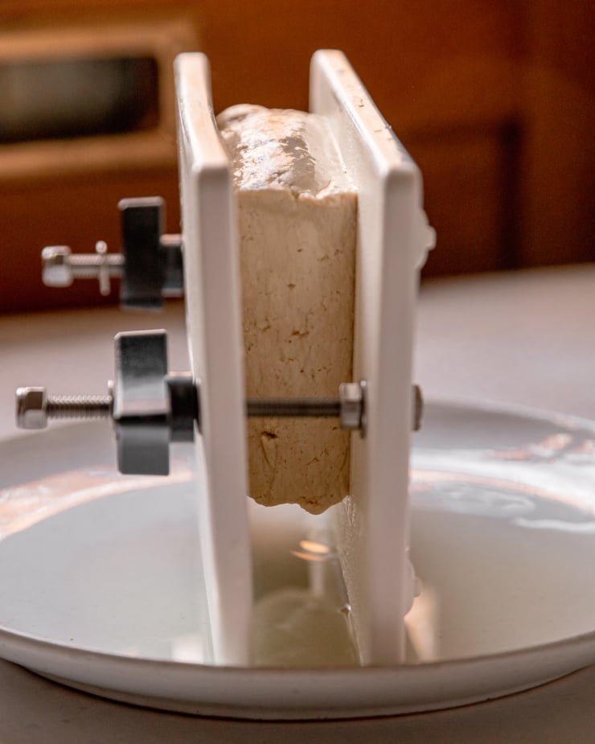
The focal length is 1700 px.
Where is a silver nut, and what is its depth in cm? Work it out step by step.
Position in the image: (351, 404)
Endpoints: (350, 382), (352, 429)
Size in pixels = √((352 - 350)² + (429 - 382)²) = 47 px
Actual size ≈ 1.2 cm
Depth = focal length × actual size / size in pixels = 1700 × 1.2 / 47 = 43.4 cm
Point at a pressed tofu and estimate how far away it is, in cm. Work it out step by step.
Position in the image: (294, 294)
Endpoints: (285, 111), (307, 510)
Size in pixels = √((307 - 285)² + (510 - 111)²) = 400 px
Actual size ≈ 11.0 cm
Depth = focal length × actual size / size in pixels = 1700 × 11.0 / 400 = 46.8 cm
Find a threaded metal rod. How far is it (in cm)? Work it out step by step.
Position in the image: (293, 407)
Endpoints: (246, 407), (340, 408)
Size in pixels = √((340 - 246)² + (408 - 407)²) = 94 px
Actual size ≈ 2.4 cm
Depth = focal length × actual size / size in pixels = 1700 × 2.4 / 94 = 43.4 cm
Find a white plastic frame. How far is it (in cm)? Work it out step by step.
Position in the image: (374, 355)
Endpoints: (316, 56), (364, 659)
Size in pixels = √((364 - 316)² + (659 - 56)²) = 605 px
Actual size ≈ 14.7 cm
Depth = focal length × actual size / size in pixels = 1700 × 14.7 / 605 = 41.3 cm
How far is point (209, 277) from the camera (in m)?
0.392
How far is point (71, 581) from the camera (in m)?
0.509
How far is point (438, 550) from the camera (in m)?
0.529
